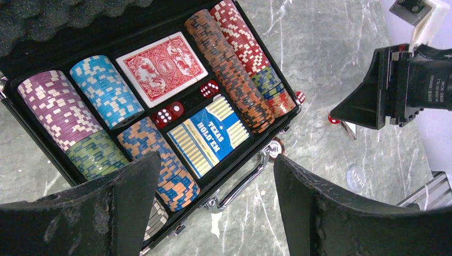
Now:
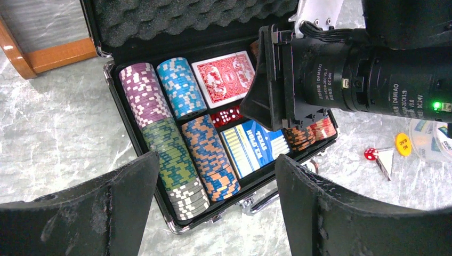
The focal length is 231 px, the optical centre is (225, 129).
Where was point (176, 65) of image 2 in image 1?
[91, 66]
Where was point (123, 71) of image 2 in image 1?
[21, 87]
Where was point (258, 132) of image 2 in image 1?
[210, 123]
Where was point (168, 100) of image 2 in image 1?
[94, 110]
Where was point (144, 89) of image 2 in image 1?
[54, 105]
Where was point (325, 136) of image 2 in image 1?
[285, 111]
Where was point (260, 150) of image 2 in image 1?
[217, 142]
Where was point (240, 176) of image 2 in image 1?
[199, 176]
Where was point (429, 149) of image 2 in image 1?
hidden
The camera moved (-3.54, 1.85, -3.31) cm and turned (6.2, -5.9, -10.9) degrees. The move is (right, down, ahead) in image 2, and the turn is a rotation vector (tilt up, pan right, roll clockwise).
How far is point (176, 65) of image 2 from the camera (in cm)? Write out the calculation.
Same point in image 1: (91, 66)
Lens distortion: small
Without the rotation = (91, 66) rotated by (-6.2, 5.9, 10.9) degrees = (135, 74)
Parallax in x = 135 − 176 = -41 px
Pixels from centre = 135 − 225 = -90 px
Depth = (focal length × move right − pixels from centre × move ahead) ÷ parallax = (231 × (-3.54) − (-90) × (-3.31)) ÷ (-41) = (-817.74 − 297.9) ÷ (-41) = -1115.64 ÷ (-41) = 27.2 cm
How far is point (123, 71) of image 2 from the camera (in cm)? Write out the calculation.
Same point in image 1: (21, 87)
Lens distortion: small
Without the rotation = (21, 87) rotated by (-6.2, 5.9, 10.9) degrees = (71, 83)
Parallax in x = 71 − 123 = -52 px
Pixels from centre = 71 − 225 = -154 px
Depth = (focal length × move right − pixels from centre × move ahead) ÷ parallax = (231 × (-3.54) − (-154) × (-3.31)) ÷ (-52) = (-817.74 − 509.74) ÷ (-52) = -1327.48 ÷ (-52) = 25.5 cm
